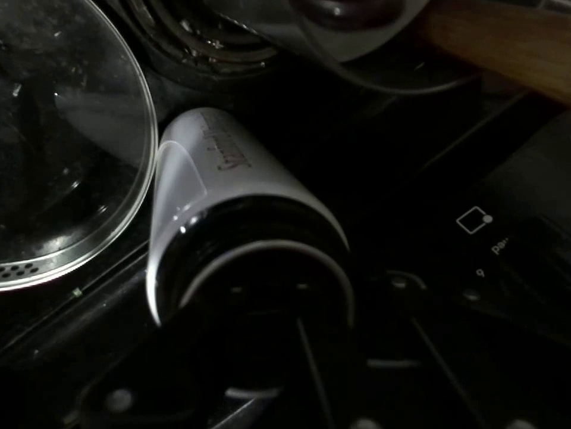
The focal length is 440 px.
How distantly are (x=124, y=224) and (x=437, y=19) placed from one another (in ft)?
0.795

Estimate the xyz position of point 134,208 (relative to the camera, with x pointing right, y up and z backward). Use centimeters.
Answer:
(-11.0, 0.5, -31.1)

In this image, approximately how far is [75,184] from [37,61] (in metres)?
0.087

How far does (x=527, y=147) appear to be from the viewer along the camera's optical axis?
25.0cm

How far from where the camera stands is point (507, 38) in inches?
5.71

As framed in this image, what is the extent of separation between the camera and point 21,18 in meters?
0.245

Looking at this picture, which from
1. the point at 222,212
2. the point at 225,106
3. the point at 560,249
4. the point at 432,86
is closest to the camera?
the point at 222,212

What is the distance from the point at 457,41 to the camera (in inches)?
6.29

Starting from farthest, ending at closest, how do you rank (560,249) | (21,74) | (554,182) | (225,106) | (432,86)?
(225,106) → (21,74) → (554,182) → (560,249) → (432,86)

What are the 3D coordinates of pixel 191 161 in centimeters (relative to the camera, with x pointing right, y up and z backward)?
(-4.1, 2.3, -18.8)

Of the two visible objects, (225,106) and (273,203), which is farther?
(225,106)

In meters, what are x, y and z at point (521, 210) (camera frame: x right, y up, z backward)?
(0.119, 0.002, -0.229)

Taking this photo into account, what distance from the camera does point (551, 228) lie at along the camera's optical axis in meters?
0.214

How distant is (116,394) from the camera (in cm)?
8.2

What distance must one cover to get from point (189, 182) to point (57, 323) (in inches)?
10.32

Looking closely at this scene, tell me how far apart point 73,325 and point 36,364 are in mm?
48

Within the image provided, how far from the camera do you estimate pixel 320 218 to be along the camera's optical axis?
0.491ft

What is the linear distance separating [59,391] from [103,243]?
13.4 cm

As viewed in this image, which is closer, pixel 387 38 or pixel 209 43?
pixel 387 38

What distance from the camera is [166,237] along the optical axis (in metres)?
0.144

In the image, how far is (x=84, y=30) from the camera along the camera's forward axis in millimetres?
259

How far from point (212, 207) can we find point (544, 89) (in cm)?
10.5
